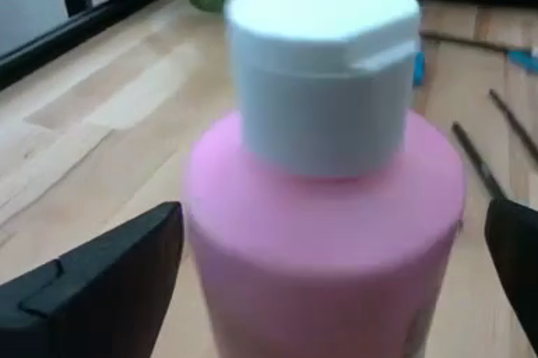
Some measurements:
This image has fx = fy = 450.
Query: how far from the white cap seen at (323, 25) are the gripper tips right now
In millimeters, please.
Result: 63 mm
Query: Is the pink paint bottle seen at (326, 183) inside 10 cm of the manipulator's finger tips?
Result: Yes
